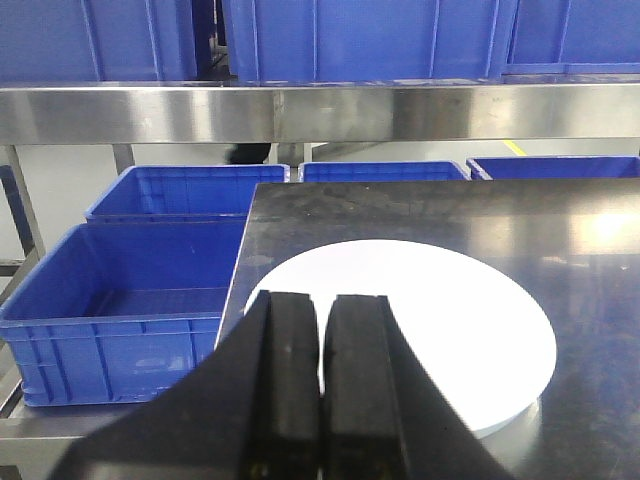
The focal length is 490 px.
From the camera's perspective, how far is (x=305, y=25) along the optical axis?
0.49 metres

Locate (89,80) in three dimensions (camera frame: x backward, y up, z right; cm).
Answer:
(-52.9, 14.3, -23.1)

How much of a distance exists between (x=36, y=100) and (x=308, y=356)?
0.51m

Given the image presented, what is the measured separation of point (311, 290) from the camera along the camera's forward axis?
31.0cm

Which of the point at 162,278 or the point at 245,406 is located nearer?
the point at 245,406

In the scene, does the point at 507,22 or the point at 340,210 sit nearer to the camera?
the point at 340,210

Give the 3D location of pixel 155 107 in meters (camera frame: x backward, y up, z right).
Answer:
(-0.505, 0.110, -0.154)

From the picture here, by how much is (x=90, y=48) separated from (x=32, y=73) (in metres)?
0.07

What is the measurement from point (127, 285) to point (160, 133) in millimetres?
612

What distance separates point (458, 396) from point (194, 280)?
0.83 metres

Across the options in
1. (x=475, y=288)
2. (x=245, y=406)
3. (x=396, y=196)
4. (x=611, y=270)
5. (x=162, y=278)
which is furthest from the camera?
(x=162, y=278)

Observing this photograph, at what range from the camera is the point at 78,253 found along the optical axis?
959 mm

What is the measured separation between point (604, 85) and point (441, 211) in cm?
21.8

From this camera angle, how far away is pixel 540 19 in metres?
0.62

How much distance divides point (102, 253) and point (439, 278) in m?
0.86

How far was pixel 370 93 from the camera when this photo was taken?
1.647ft

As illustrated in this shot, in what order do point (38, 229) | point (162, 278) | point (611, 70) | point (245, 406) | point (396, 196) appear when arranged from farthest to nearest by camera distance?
point (38, 229), point (162, 278), point (611, 70), point (396, 196), point (245, 406)

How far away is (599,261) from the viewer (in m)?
0.39

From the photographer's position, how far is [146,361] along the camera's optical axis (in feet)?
2.45

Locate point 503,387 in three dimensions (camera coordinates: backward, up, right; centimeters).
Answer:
(-23.9, -8.3, 9.4)

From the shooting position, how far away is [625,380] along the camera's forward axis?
0.910ft

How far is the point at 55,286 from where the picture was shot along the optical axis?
869 mm

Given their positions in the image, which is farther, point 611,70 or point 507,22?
point 611,70
